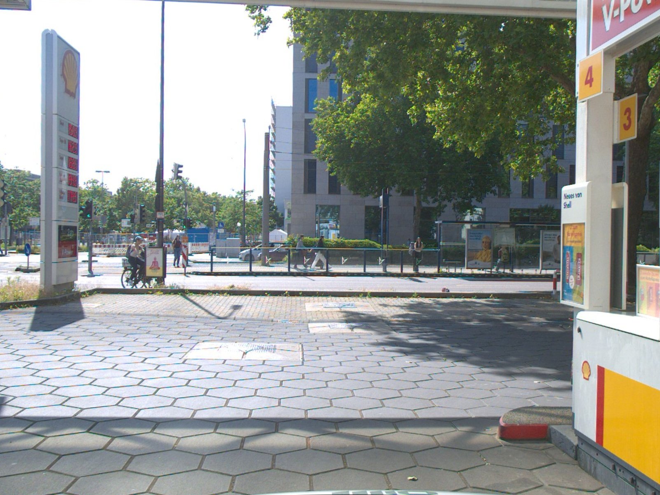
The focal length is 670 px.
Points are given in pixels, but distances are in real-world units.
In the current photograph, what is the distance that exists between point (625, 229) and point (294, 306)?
1130 centimetres

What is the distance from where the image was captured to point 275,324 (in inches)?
513

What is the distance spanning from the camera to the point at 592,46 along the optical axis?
483 cm

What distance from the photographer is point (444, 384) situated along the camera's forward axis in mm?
7328

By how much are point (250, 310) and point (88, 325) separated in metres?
3.87

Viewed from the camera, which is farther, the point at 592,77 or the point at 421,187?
the point at 421,187

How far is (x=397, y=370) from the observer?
26.6 ft

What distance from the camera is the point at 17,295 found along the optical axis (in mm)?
14001

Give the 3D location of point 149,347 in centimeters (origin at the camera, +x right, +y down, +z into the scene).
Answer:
(-252, 134, 941)

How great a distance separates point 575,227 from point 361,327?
763 cm

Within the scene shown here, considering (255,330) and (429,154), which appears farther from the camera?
(429,154)

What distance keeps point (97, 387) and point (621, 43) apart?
18.6ft

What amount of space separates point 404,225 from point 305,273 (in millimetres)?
38299

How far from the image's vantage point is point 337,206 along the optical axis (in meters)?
68.3

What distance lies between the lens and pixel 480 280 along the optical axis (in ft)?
96.9

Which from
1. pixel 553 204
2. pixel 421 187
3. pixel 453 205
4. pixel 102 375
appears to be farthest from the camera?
pixel 553 204

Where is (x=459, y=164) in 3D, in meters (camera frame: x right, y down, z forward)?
(10.04, -6.10, 51.26)

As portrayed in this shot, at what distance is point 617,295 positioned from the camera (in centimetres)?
489

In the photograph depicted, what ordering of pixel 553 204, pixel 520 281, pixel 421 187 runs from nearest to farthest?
pixel 520 281 → pixel 421 187 → pixel 553 204

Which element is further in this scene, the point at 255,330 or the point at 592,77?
the point at 255,330

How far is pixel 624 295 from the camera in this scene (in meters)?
4.82

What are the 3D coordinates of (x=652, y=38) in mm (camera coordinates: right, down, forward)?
(2146, -1329, 4368)

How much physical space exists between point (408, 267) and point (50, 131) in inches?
948
